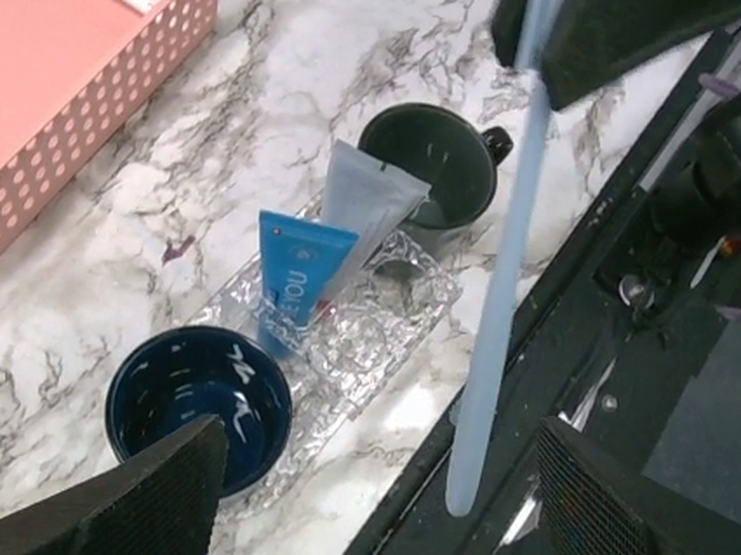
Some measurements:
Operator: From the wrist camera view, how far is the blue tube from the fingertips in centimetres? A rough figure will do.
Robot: 19 cm.
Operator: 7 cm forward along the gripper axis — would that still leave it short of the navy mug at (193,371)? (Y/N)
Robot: Y.
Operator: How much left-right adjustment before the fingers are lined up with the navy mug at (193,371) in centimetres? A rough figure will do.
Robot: 12 cm to the left.
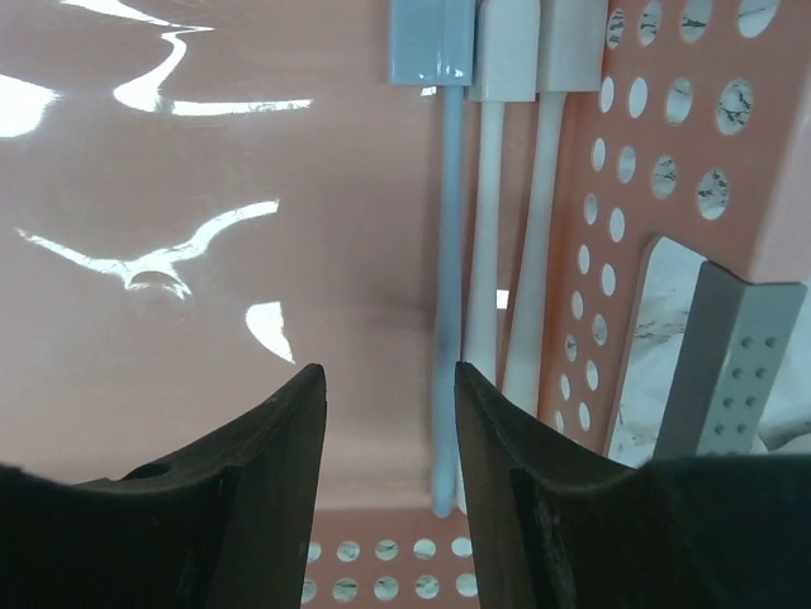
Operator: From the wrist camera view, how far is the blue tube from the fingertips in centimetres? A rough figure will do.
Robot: 4 cm.
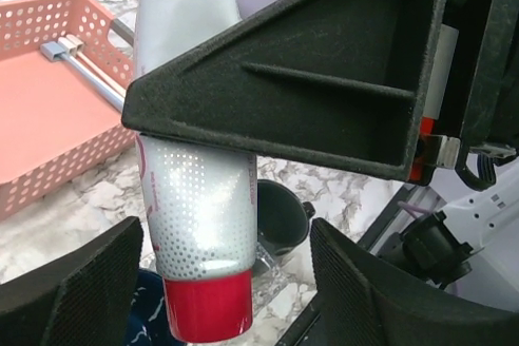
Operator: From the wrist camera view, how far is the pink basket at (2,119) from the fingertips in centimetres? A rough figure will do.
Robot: 44 cm.
